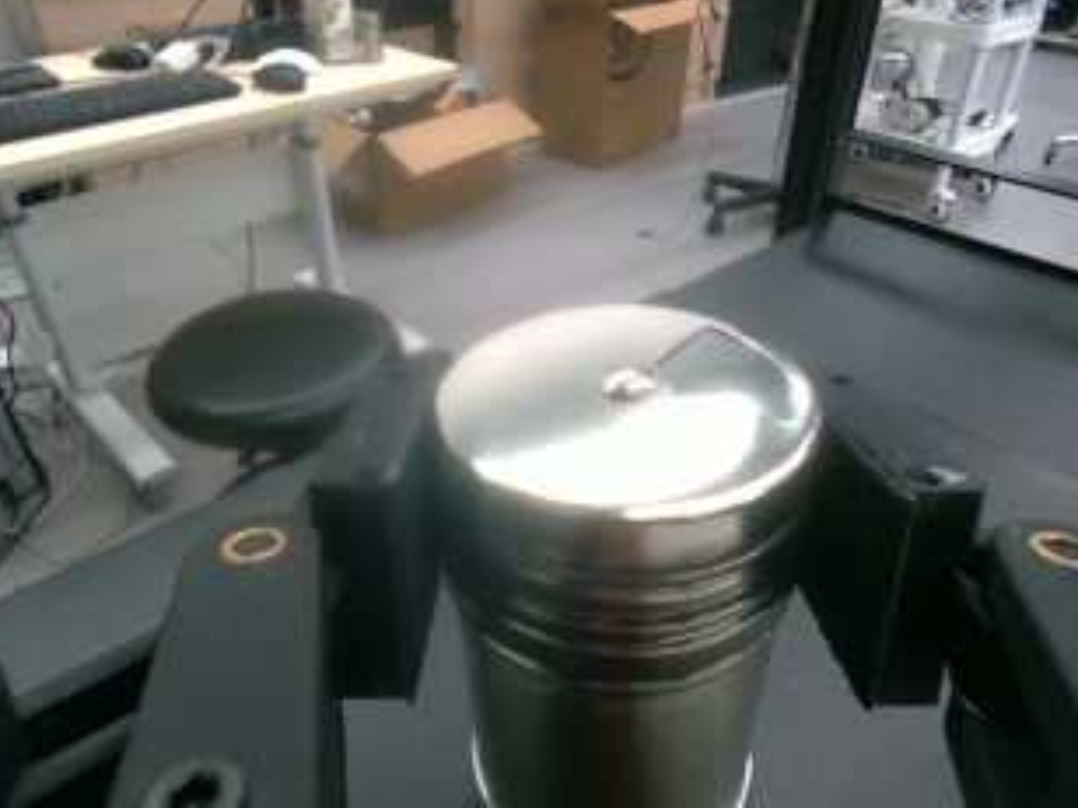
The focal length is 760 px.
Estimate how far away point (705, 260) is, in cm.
214.6
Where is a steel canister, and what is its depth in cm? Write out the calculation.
Position in the image: (628, 421)
Endpoints: (449, 556), (792, 556)
Size in the image = 792 − 449 = 343 px
Physical size ≈ 3.3 cm
Depth = focal length × physical size / size in the image = 760 × 3.3 / 343 = 7.3 cm
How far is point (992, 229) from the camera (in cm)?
230.9
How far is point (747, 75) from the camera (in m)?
3.31
